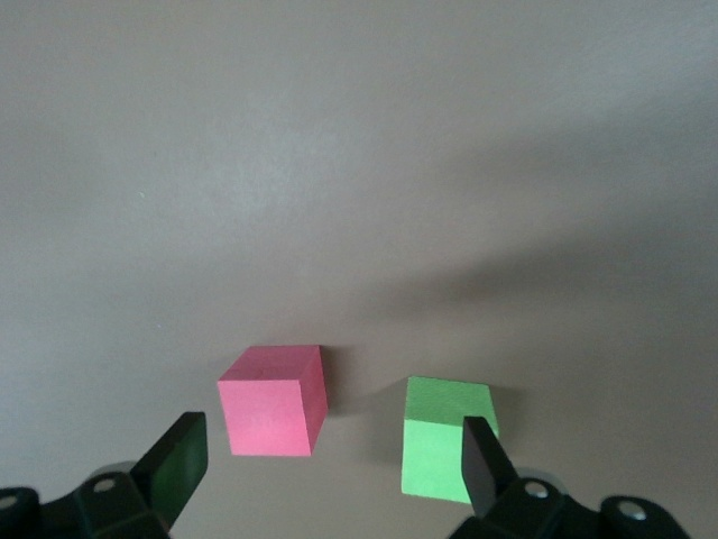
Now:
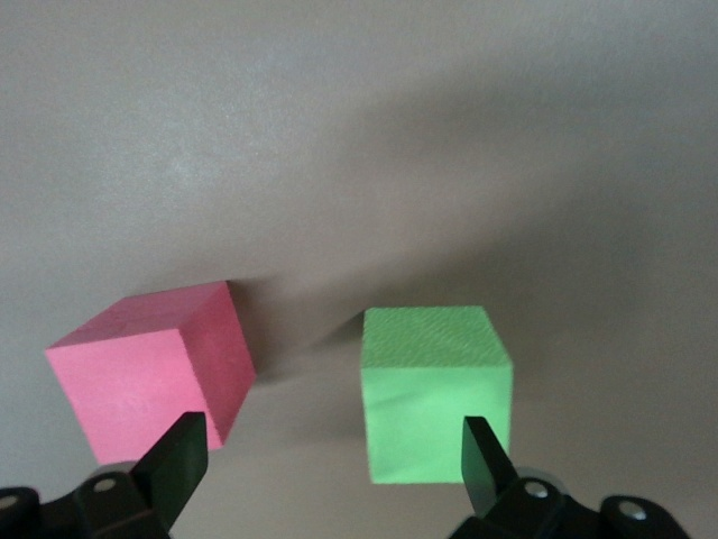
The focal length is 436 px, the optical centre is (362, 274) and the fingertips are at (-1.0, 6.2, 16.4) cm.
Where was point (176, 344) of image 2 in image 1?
[295, 389]
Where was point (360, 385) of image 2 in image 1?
[399, 426]
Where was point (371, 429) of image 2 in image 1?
[406, 457]
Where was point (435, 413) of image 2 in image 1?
[447, 453]
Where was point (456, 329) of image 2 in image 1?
[467, 400]
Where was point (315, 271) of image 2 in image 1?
[378, 347]
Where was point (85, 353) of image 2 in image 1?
[240, 386]
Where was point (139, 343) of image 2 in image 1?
[273, 385]
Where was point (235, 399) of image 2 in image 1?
[317, 425]
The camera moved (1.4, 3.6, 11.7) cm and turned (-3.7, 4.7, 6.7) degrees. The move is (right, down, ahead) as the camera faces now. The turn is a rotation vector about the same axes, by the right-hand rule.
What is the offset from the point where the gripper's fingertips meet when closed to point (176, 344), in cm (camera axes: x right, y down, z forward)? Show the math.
In image 1: (295, 389)
Lens distortion: small
Without the rotation = (295, 389) rotated by (3.7, -4.7, -6.7) degrees = (272, 370)
Parallax in x = 272 - 176 = 96 px
Pixels from centre = 272 - 362 = -90 px
Depth = (focal length · move right - pixels from centre · move ahead) / parallax = (436 · 1.4 - (-90) · 11.7) / 96 = (610.4 - (-1053)) / 96 = 1663.4 / 96 = 17.3 cm
Right of the camera = (x - centre x) · depth / focal length = (176 - 362) · 17.3 / 436 = -7.4 cm
Down from the camera = (y - centre y) · depth / focal length = (344 - 274) · 17.3 / 436 = 2.8 cm
From the fingertips = (right, down, depth) - fingertips = (-7.4, 2.8, 17.3) - (-1.0, 6.2, 16.4) = (-6.4, -3.4, 0.9) cm
Would closing now pinch that exact spot? no
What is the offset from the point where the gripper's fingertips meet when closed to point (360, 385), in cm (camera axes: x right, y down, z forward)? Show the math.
In image 1: (399, 426)
Lens distortion: small
Without the rotation = (399, 426) rotated by (3.7, -4.7, -6.7) degrees = (378, 391)
Parallax in x = 378 - 360 = 18 px
Pixels from centre = 378 - 362 = 16 px
Depth = (focal length · move right - pixels from centre · move ahead) / parallax = (436 · 1.4 - 16 · 11.7) / 18 = (610.4 - 187.2) / 18 = 423.2 / 18 = 23.5 cm
Right of the camera = (x - centre x) · depth / focal length = (360 - 362) · 23.5 / 436 = -0.1 cm
Down from the camera = (y - centre y) · depth / focal length = (385 - 274) · 23.5 / 436 = 6.0 cm
From the fingertips = (right, down, depth) - fingertips = (-0.1, 6.0, 23.5) - (-1.0, 6.2, 16.4) = (0.9, -0.2, 7.1) cm
Would closing now pinch that exact spot? no
